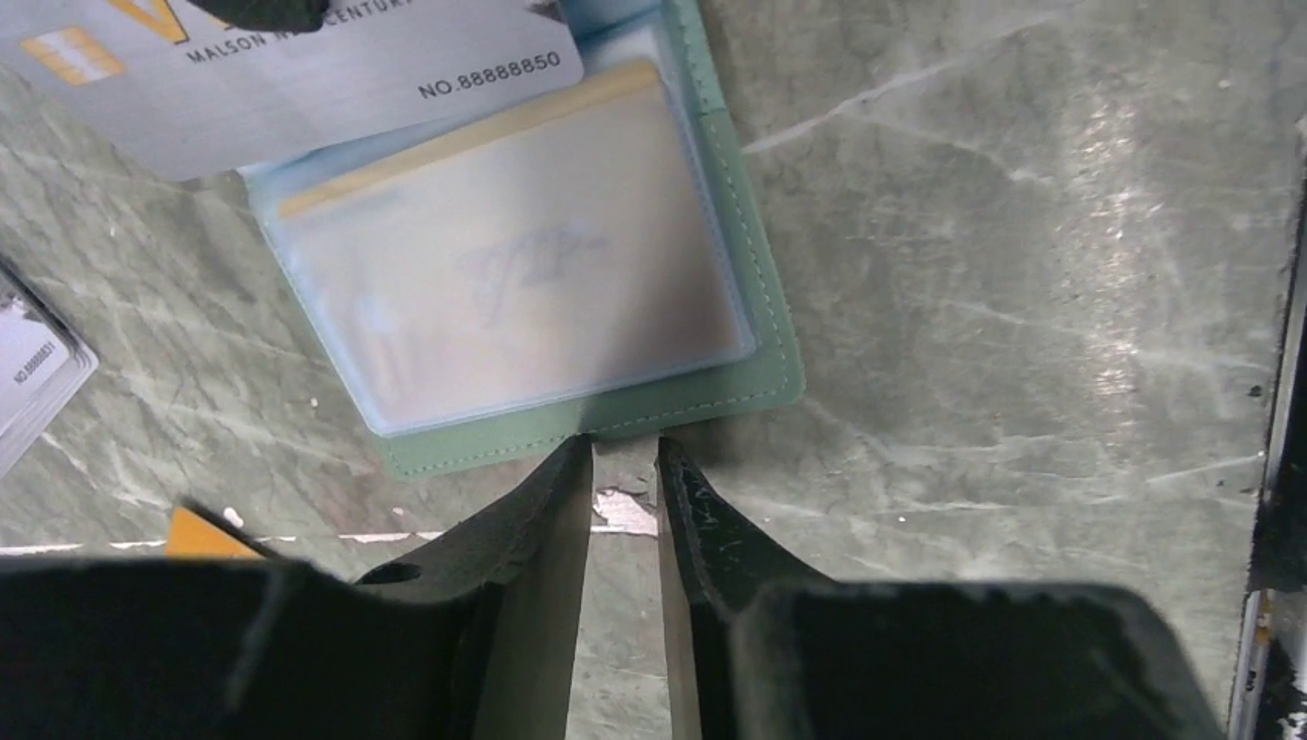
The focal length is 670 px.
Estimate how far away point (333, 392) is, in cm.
16.9
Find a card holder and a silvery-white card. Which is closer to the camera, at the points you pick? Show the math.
Card holder: at (737, 373), depth ≈ 13.5 cm
Silvery-white card: at (215, 99), depth ≈ 10.8 cm
Comparison: 10.8 < 13.5
Closer: silvery-white card
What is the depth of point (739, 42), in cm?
11.3
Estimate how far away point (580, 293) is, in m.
0.133
